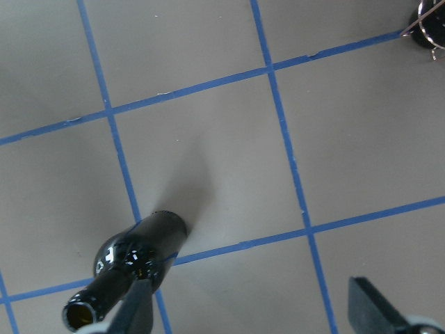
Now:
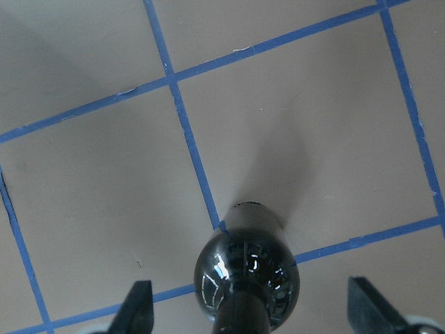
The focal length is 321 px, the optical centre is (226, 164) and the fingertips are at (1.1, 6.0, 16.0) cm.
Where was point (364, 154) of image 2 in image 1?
[253, 178]
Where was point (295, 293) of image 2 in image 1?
[161, 275]
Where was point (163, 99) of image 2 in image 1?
[102, 127]
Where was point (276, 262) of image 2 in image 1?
[148, 257]
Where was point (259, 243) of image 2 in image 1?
[140, 244]
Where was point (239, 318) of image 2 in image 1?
[101, 285]
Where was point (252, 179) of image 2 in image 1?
[168, 194]
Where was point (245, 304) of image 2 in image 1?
[111, 277]
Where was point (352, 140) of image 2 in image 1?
[244, 167]
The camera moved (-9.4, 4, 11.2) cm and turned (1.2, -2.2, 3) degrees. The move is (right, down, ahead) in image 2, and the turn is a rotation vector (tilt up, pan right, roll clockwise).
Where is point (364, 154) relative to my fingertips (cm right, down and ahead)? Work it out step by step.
Match in image 1: (253, 178)
Lens distortion: small
With the camera's turn undone = (253, 178) rotated by (-1.2, 2.2, -3) degrees = (266, 183)
Disparity in x = 266 - 364 = -98 px
Pixels from centre = 266 - 226 = 40 px
Depth = (focal length * move right - pixels from centre * move ahead) / disparity = (321 * (-9.4) - 40 * 11.2) / (-98) = (-3017.4 - 448) / (-98) = -3465.4 / (-98) = 35.4 cm
Right of the camera = (x - centre x) * depth / focal length = (364 - 226) * 35.4 / 321 = 15.2 cm
Down from the camera = (y - centre y) * depth / focal length = (154 - 164) * 35.4 / 321 = -1.1 cm
From the fingertips = (right, down, depth) - fingertips = (15.2, -1.1, 35.4) - (1.1, 6.0, 16.0) = (14.1, -7.1, 19.4) cm
Between the fingers? no
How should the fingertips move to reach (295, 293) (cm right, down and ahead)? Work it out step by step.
Match in image 1: (161, 275)
Lens distortion: small
With the camera's turn undone = (161, 275) rotated by (-1.2, 2.2, -3) degrees = (179, 285)
Disparity in x = 179 - 295 = -116 px
Pixels from centre = 179 - 226 = -47 px
Depth = (focal length * move right - pixels from centre * move ahead) / disparity = (321 * (-9.4) - (-47) * 11.2) / (-116) = (-3017.4 - (-526.4)) / (-116) = -2491 / (-116) = 21.5 cm
Right of the camera = (x - centre x) * depth / focal length = (295 - 226) * 21.5 / 321 = 4.6 cm
Down from the camera = (y - centre y) * depth / focal length = (293 - 164) * 21.5 / 321 = 8.6 cm
From the fingertips = (right, down, depth) - fingertips = (4.6, 8.6, 21.5) - (1.1, 6.0, 16.0) = (3.5, 2.6, 5.5) cm
Between the fingers? no
